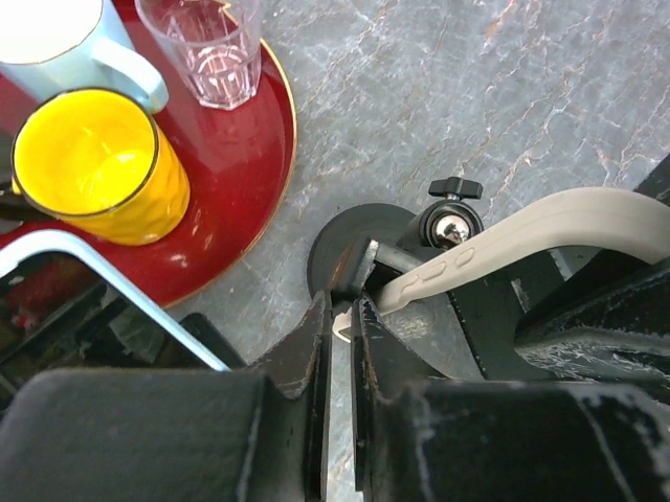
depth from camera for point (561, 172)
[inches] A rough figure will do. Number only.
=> 15
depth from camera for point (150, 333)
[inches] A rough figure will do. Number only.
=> 7
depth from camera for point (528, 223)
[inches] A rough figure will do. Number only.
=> 3
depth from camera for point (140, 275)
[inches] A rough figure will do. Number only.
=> 13
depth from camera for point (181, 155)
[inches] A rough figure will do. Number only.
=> 14
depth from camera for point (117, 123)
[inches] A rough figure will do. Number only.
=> 11
